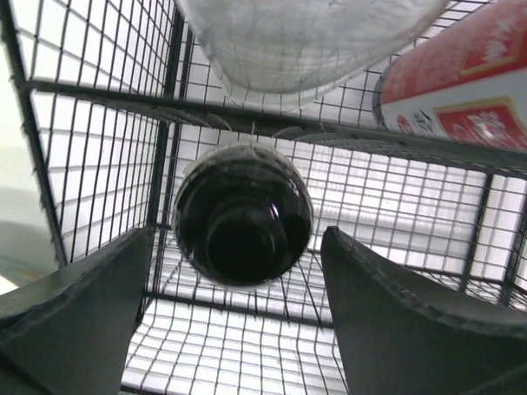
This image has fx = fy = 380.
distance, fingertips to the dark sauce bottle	3 cm.
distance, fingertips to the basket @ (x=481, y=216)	23 cm.
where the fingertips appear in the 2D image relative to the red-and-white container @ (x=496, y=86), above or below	Below.
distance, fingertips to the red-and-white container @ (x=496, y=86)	10 cm.
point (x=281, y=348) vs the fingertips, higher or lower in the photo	Lower.
